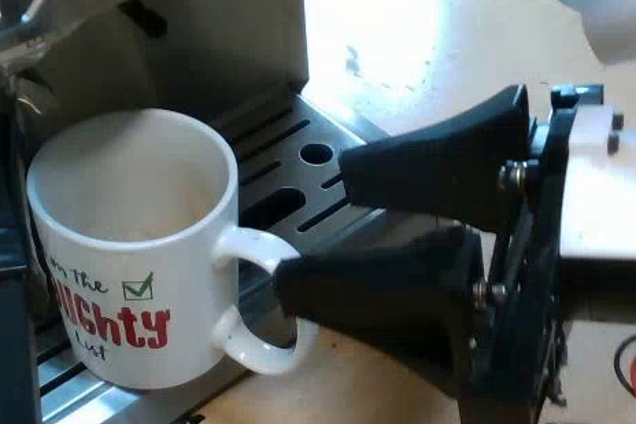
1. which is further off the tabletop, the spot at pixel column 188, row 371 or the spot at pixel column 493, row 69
the spot at pixel column 188, row 371
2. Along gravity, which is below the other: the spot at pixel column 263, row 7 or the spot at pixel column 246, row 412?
the spot at pixel column 246, row 412
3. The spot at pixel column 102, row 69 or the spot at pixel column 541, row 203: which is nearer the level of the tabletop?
the spot at pixel column 102, row 69
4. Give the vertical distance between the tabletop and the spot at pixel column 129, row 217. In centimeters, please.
11.9 centimeters
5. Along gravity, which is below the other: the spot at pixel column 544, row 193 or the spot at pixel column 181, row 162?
the spot at pixel column 181, row 162
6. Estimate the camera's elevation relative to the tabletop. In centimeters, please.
36.9 centimeters
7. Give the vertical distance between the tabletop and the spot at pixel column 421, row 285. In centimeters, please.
18.2 centimeters
